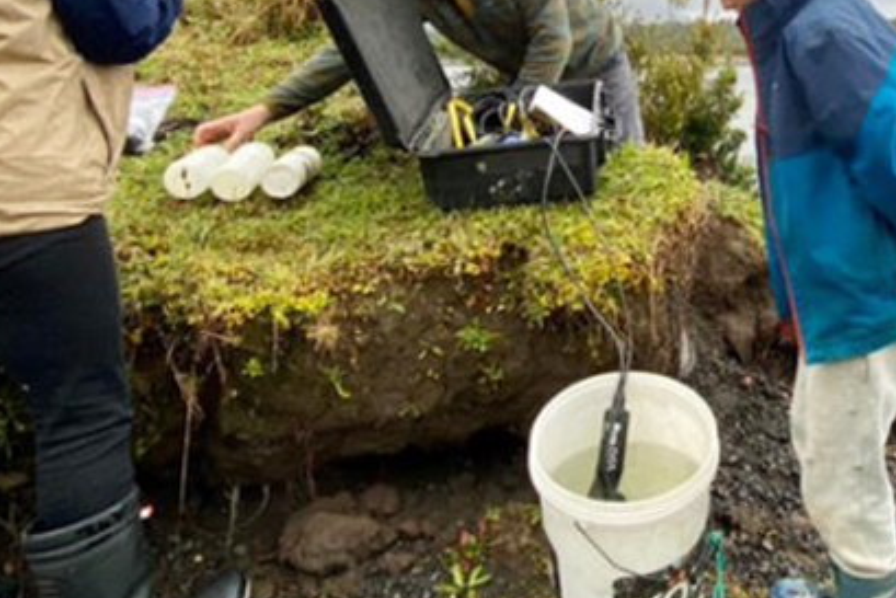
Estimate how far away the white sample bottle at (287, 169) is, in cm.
283.0
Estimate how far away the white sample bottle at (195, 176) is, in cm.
282.6
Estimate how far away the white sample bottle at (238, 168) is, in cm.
279.7
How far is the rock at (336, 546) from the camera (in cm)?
229.5
